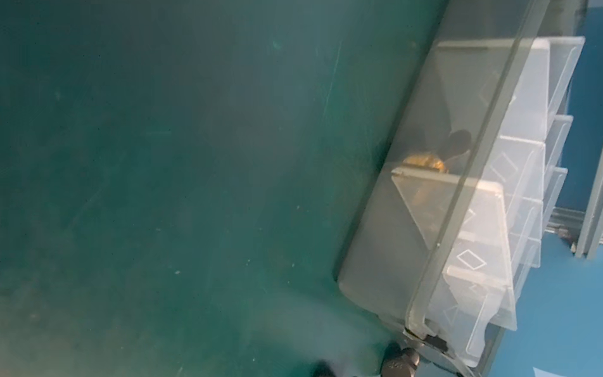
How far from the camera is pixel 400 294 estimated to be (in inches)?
7.48

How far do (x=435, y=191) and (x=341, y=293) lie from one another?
6.7cm

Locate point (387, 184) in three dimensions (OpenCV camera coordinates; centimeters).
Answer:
(4.1, 0.0, 21.4)

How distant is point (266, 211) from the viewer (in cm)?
15.9

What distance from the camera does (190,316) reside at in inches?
5.41

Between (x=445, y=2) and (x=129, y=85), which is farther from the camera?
(x=445, y=2)

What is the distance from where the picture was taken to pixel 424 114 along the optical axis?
22.0 cm

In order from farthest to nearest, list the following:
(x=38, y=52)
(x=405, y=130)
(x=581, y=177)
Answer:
(x=581, y=177) > (x=405, y=130) > (x=38, y=52)

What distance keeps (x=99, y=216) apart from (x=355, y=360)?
0.199m

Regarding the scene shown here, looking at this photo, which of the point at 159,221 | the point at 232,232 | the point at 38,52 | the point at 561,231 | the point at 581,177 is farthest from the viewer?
the point at 561,231

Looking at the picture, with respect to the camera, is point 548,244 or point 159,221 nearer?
point 159,221

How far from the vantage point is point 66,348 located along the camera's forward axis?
0.103 meters

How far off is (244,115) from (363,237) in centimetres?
9.5

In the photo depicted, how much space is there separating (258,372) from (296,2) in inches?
5.23

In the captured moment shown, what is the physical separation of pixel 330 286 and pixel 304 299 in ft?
0.075

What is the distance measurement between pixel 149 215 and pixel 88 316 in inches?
1.18

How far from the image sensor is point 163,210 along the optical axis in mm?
121

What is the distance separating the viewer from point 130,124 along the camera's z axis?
11.0cm

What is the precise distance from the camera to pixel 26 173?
0.091m

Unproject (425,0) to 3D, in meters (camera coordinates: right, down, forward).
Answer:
(0.057, -0.079, 0.221)

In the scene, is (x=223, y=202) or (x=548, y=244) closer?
(x=223, y=202)

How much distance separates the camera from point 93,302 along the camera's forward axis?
108 millimetres

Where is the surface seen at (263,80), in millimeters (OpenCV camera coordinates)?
(-13, -31, 146)
